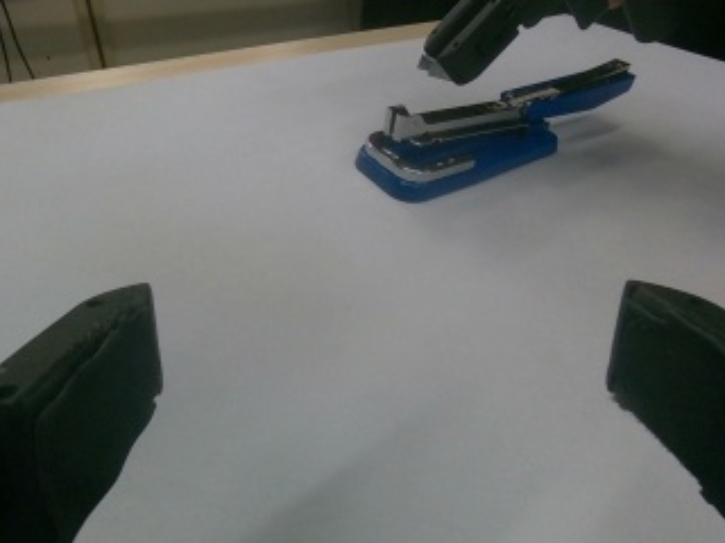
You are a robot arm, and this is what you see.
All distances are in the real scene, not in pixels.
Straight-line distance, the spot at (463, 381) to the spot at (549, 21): 53 cm.
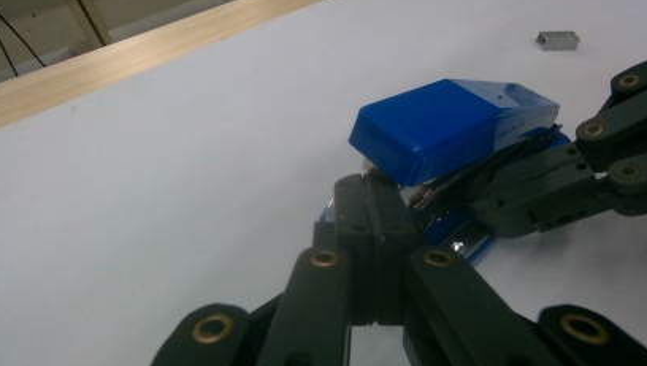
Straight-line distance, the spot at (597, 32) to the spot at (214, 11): 33 cm.
